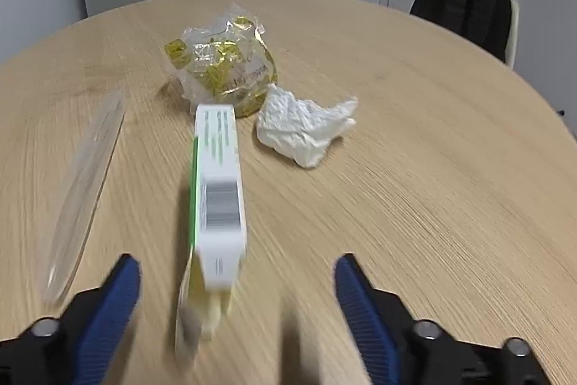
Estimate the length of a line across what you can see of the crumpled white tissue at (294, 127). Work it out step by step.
Real span ≈ 6.1 cm
Endpoints: (256, 121), (342, 135)
Apparent span = √((342 − 256)² + (135 − 121)²) = 87 px
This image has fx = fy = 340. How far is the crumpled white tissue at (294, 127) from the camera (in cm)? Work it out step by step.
Distance = focal length × real span / apparent span = 340 × 6.1 / 87 = 23.8 cm
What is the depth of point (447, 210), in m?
0.199
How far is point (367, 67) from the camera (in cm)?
35.7
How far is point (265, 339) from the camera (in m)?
0.147
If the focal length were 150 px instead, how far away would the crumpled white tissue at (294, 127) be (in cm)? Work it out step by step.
Distance = focal length × real span / apparent span = 150 × 6.1 / 87 = 10.5 cm
